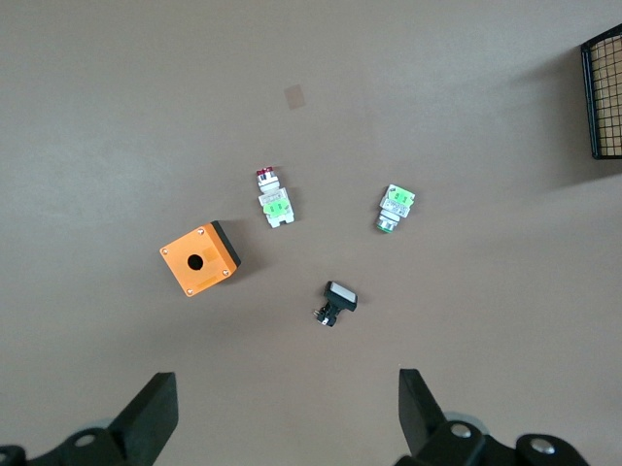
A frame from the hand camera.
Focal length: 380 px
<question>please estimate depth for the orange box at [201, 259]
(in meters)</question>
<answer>0.510 meters.</answer>
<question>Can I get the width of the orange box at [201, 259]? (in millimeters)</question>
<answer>88 millimeters.</answer>
